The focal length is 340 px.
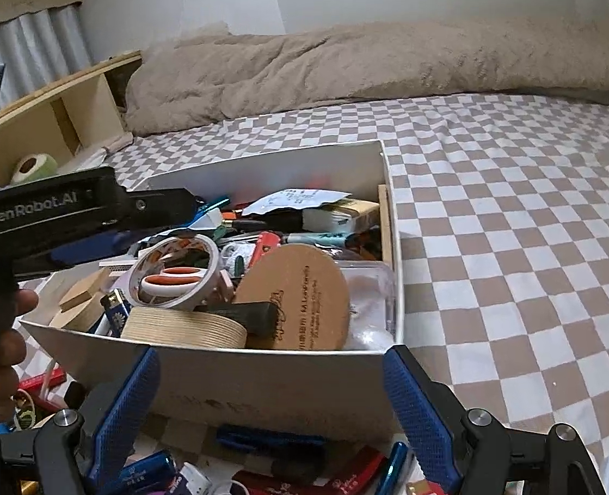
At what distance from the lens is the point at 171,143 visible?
0.873 m

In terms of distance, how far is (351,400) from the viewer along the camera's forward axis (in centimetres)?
16.7

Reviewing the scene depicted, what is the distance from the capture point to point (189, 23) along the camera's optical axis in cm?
104.8

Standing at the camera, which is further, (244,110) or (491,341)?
(244,110)

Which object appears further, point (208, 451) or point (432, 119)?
point (432, 119)

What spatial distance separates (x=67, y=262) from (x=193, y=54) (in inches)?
39.07

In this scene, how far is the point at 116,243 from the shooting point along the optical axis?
19.8 cm

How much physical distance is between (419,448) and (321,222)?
25.0 centimetres

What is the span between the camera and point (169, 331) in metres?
0.177

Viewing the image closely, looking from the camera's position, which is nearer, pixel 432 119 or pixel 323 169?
pixel 323 169

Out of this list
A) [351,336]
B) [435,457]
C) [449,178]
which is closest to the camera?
[435,457]

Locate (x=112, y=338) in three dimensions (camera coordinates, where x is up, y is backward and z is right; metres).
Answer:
(-0.055, -0.175, -0.115)

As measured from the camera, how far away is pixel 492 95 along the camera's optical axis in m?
0.740

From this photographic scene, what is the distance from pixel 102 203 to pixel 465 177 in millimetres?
487

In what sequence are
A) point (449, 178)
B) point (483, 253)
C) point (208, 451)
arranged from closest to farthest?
point (208, 451), point (483, 253), point (449, 178)

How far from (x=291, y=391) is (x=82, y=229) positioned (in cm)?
13.2

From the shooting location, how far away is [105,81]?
2.960ft

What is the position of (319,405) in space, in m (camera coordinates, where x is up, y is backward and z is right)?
(-0.089, -0.175, 0.010)

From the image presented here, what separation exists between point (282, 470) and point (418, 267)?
0.237 meters

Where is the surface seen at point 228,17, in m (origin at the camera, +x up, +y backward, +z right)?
(0.872, -1.026, -0.263)

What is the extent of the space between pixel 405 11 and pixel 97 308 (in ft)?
4.028

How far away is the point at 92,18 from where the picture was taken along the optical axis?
1.023 m

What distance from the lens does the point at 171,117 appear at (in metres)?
0.940
